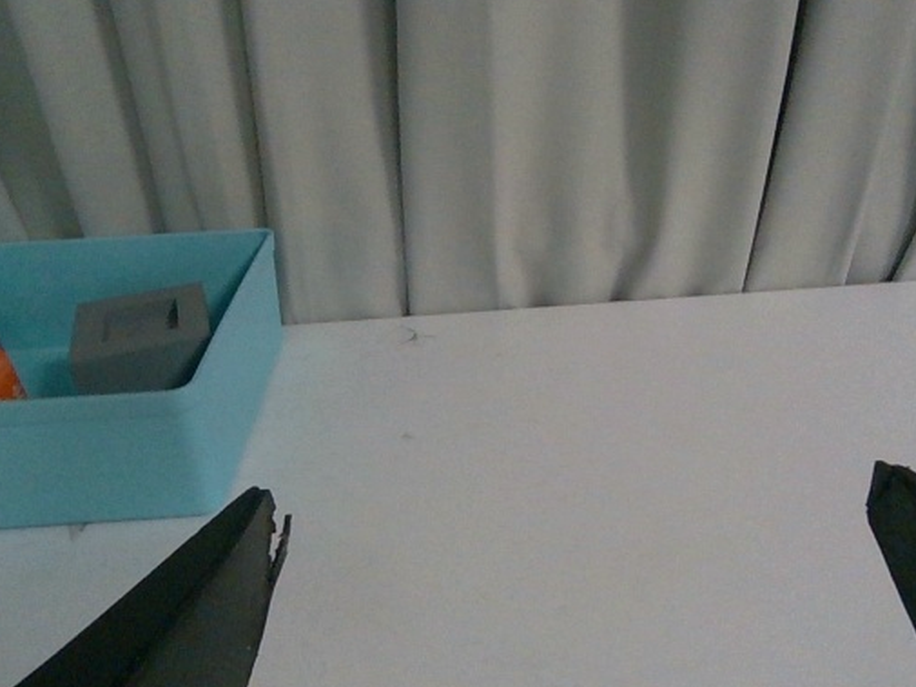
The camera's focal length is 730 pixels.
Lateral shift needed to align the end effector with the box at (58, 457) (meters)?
Estimate: 0.258 m to the left.

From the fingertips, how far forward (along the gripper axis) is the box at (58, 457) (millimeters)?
Close to 248 mm.

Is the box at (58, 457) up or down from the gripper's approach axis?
Move down.

